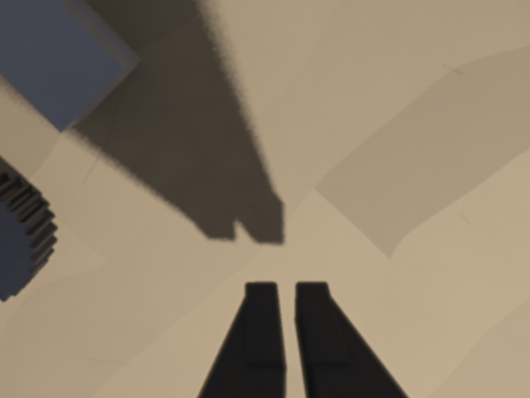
[INFO] fingers-to-block near x=42, y=37 vertical offset, tool frame: Up: 60mm
[INFO] the block near x=42, y=37 horizontal side vs hand: Left
[INFO] the surface at x=521, y=84 target offset from fingertips: Right: 55mm, up: 48mm, forward: 16mm
[INFO] TCP lateral offset to the surface at x=421, y=159: Right: 34mm
[INFO] depth at the block near x=42, y=37: 120mm
